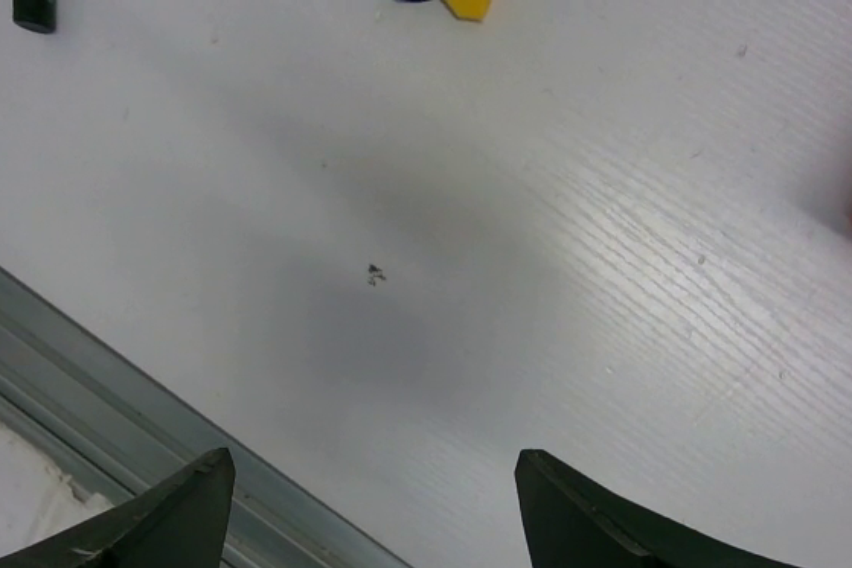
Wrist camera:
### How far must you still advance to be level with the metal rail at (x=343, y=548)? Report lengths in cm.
5.9 centimetres

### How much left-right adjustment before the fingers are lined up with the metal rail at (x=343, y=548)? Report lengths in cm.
Left: 1.7 centimetres

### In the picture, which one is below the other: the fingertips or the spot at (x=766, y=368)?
The fingertips

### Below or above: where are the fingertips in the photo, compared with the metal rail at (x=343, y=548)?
Above

